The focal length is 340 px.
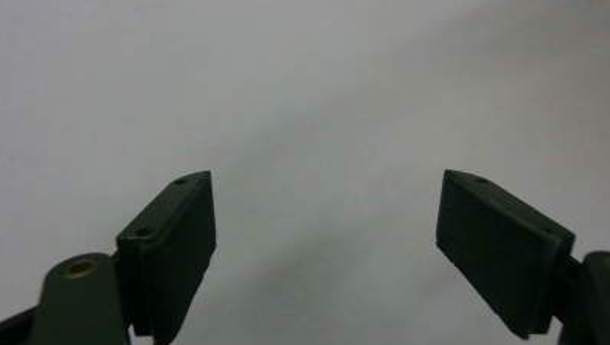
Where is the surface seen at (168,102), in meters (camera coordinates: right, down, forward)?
(-0.075, -0.039, 0.183)

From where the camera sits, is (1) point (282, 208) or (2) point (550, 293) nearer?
(2) point (550, 293)

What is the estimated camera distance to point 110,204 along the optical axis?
15.5 cm

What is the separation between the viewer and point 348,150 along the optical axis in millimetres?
164

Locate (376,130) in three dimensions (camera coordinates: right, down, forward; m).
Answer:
(0.036, -0.021, 0.169)

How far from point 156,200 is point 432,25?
194 mm

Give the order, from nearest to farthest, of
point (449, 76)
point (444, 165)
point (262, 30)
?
point (444, 165), point (449, 76), point (262, 30)

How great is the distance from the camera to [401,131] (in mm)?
169

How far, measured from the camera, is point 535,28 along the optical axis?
0.657ft

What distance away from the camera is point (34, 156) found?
0.169m

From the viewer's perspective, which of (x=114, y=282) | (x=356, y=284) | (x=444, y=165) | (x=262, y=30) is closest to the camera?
(x=114, y=282)

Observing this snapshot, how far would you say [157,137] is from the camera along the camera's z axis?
17.2 centimetres

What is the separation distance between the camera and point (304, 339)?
0.127m

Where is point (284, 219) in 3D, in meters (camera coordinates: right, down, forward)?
(-0.009, 0.021, 0.149)

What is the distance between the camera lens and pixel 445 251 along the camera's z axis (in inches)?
3.87

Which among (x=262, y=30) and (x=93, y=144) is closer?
(x=93, y=144)

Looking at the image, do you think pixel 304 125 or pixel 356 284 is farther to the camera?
pixel 304 125

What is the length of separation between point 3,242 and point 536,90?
272 millimetres

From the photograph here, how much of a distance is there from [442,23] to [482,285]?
0.574 ft

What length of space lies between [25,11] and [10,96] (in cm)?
7.9

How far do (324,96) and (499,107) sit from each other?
91 mm

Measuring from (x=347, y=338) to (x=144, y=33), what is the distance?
21.0cm

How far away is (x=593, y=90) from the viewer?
0.177 m
